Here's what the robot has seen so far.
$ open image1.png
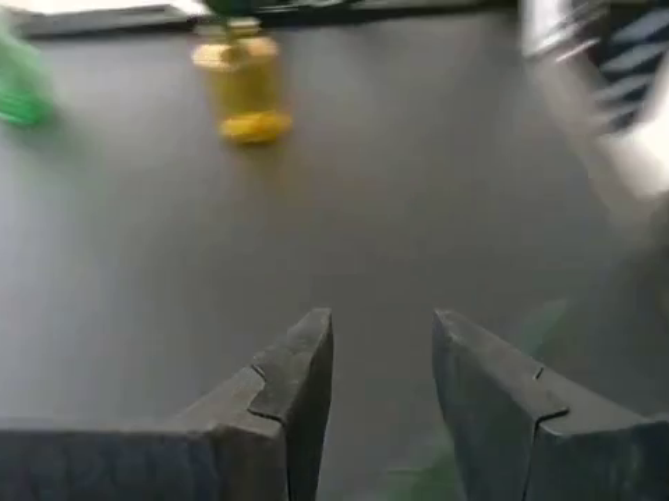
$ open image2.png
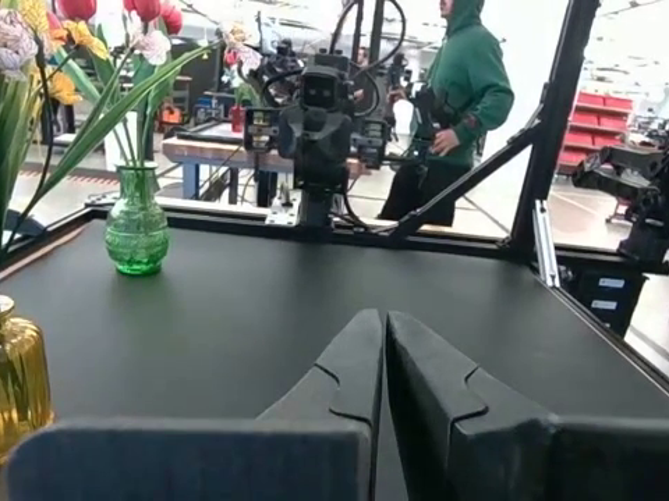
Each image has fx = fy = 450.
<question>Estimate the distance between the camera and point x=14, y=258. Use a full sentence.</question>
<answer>Point x=14, y=258 sits 57.6 centimeters from the camera.</answer>
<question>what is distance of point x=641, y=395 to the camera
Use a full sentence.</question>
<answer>Point x=641, y=395 is at a depth of 42.5 centimeters.</answer>
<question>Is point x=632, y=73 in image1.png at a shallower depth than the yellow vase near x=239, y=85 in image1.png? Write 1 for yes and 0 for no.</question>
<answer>0</answer>
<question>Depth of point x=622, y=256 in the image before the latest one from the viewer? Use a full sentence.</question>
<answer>In camera coordinates, point x=622, y=256 in the image before the latest one has a depth of 29.6 centimeters.</answer>
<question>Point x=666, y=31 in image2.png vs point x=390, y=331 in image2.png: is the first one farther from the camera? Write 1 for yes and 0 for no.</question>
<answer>1</answer>
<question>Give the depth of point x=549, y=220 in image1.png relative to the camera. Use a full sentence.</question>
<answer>The camera sees point x=549, y=220 in image1.png at a depth of 32.6 centimeters.</answer>
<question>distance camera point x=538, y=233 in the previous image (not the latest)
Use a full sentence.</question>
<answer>The camera's distance to point x=538, y=233 in the previous image (not the latest) comes out to 31.8 centimeters.</answer>
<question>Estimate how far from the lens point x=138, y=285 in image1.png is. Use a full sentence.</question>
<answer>The depth of point x=138, y=285 in image1.png is 32.5 centimeters.</answer>
